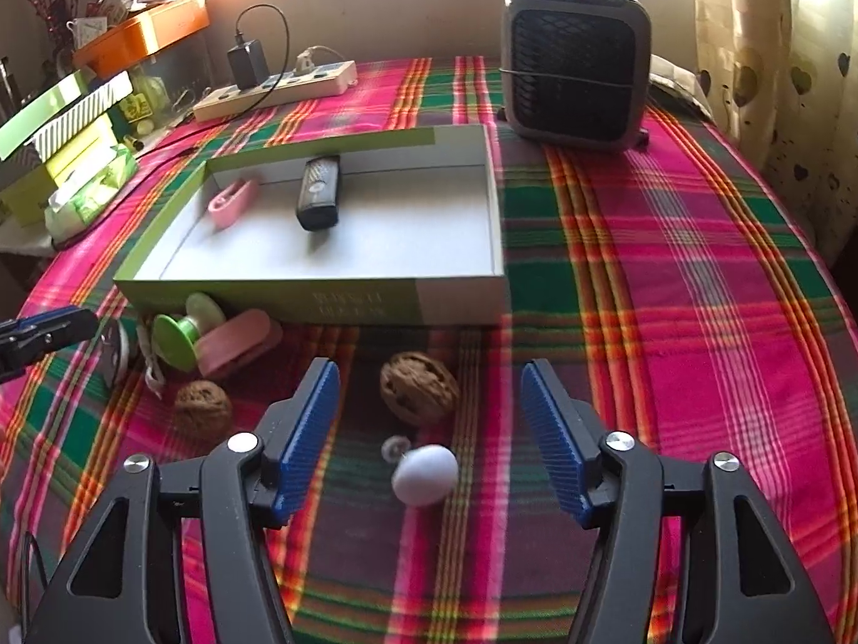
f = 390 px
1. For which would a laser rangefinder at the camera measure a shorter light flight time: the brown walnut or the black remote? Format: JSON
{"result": "the brown walnut"}
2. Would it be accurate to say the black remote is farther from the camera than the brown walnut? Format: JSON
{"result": "yes"}
